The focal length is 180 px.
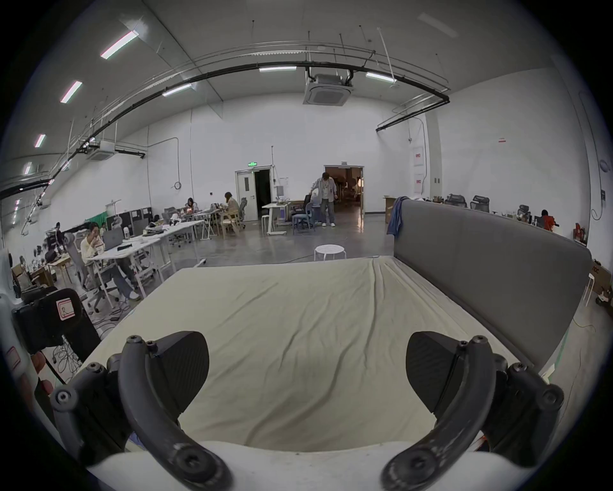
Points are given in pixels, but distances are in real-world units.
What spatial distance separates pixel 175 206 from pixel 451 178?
1155.2 cm

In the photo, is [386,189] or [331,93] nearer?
[331,93]

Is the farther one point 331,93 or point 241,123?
point 241,123

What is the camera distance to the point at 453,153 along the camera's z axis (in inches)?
195.94

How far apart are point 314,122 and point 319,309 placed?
7421 millimetres

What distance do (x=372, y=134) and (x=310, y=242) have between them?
595.7 cm

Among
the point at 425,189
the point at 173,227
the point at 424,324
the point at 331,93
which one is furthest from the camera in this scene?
the point at 425,189

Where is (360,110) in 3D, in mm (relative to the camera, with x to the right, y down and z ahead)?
(2309, -5725, 6100)

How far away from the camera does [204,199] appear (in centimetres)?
653.8

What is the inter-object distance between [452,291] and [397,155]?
8.07 meters

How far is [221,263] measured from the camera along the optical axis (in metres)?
2.87

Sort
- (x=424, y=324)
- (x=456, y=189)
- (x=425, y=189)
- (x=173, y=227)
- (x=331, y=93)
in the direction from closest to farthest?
(x=424, y=324)
(x=173, y=227)
(x=331, y=93)
(x=456, y=189)
(x=425, y=189)

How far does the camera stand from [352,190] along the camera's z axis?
24.596 ft

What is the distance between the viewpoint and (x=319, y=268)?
137.5 cm

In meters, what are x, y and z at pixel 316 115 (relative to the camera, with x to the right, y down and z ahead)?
(0.413, -5.223, 6.059)

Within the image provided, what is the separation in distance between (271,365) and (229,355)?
6.97 inches

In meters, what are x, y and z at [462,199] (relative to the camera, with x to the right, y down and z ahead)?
(2.985, -0.882, 2.556)

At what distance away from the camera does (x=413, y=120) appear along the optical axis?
5.93m

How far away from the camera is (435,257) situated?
960 mm

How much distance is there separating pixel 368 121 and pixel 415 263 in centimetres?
764.3

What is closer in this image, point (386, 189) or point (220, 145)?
point (220, 145)

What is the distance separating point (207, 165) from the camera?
20.199 feet

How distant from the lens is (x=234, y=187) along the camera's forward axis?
6571 mm
